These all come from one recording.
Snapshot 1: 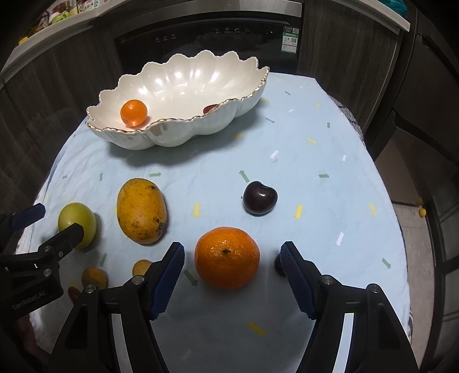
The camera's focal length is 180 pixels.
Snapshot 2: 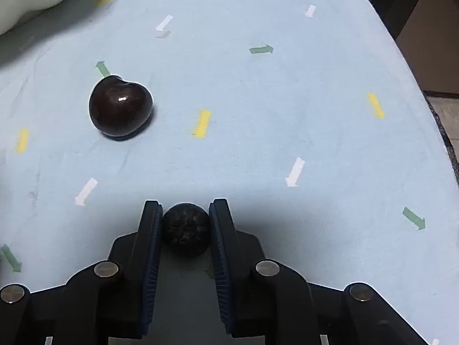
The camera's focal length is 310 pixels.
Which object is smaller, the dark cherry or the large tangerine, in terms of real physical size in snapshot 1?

The dark cherry.

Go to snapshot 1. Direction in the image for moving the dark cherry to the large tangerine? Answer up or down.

Down.

